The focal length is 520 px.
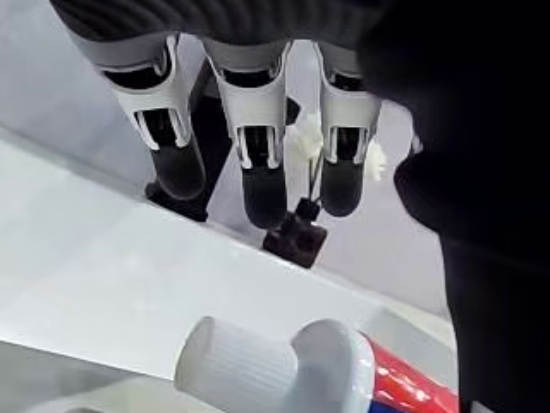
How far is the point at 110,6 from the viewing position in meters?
0.091

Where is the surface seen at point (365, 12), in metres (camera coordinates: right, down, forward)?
(0.011, -0.022, 0.062)

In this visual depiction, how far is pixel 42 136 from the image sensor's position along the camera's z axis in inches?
19.72

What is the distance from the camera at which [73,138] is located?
0.506 metres

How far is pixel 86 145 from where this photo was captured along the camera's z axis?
511 mm

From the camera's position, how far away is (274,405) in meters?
0.109

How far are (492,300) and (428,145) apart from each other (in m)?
0.018

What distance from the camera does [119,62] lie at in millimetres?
124

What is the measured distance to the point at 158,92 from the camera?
0.153 metres

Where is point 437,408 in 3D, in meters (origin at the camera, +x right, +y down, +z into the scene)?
(0.039, 0.049, 0.118)

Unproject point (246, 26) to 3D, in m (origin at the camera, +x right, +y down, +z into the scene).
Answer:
(-0.004, -0.027, 0.085)

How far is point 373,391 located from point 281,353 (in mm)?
22

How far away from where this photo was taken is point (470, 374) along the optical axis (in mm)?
59

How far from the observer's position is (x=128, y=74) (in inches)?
5.41
